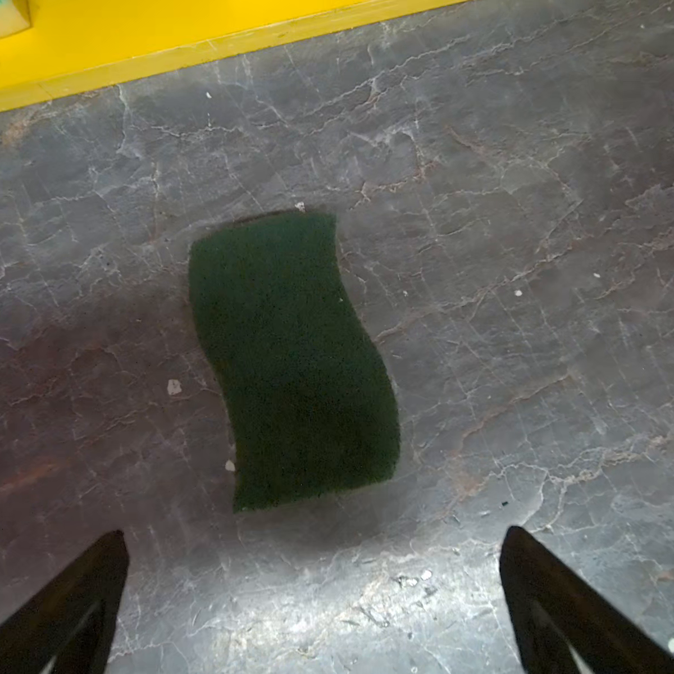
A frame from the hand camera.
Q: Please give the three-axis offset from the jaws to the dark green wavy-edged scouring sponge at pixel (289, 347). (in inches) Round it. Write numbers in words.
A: left zero inches, up one inch and forward three inches
